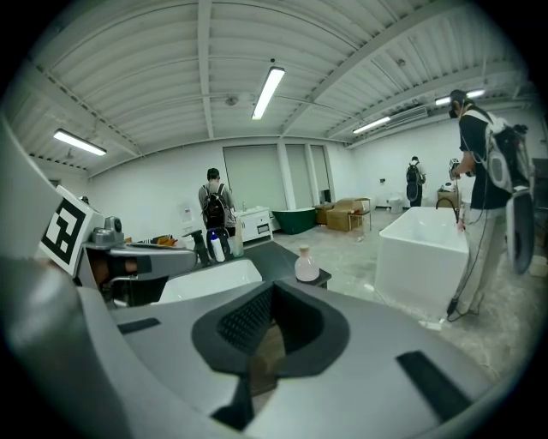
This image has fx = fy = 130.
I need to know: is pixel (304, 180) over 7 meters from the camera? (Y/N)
N.
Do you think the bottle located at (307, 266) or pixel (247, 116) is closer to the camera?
Looks like the bottle located at (307, 266).
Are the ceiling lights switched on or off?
The ceiling lights are switched on.
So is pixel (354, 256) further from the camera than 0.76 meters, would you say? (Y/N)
Y.
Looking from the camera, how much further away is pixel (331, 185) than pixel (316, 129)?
About 0.87 meters.
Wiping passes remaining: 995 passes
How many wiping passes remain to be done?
995 passes
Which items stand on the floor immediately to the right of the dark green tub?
Brown cardboard boxes
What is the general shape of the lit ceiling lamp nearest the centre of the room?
A long, narrow rectangle
